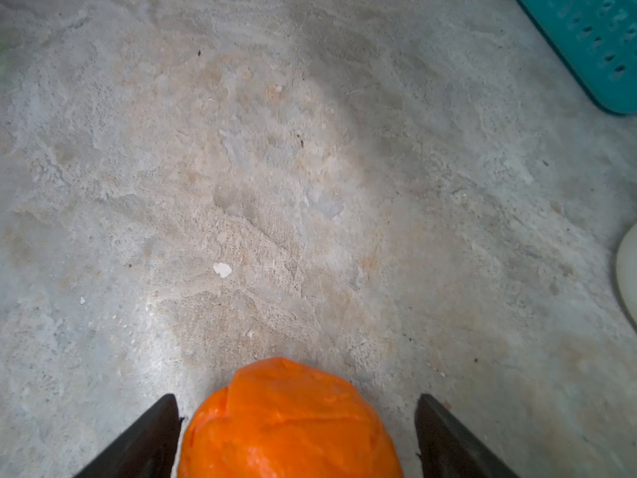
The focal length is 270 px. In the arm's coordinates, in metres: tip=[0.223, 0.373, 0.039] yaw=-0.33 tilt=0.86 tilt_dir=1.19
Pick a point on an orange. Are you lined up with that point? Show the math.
Orange: at (244, 440)
Where the gripper would land if lowered straight down: (291, 399)
Gap right in the image ≈ -0.014 m
Gap up in the image ≈ -0.004 m
Image right, in the arm's axes = (cos(yaw), sin(yaw)) = (cos(-0.33), sin(-0.33)) = (0.946, -0.324)
Image up, in the arm's axes = (-sin(yaw), cos(yaw)) = (0.324, 0.946)
Move = gap right × image right + gap up × image up = -0.014 × (0.946, -0.324) + (-0.004) × (0.324, 0.946) = (-0.015, 0.001) m
New position = tip + move = (0.223, 0.373) + (-0.015, 0.001) = (0.208, 0.374) m
Distance to move = √((-0.015)² + 0.001²) = 0.015 m
Lined up (within 0.02 m)? 0.015 < 0.02, so yes
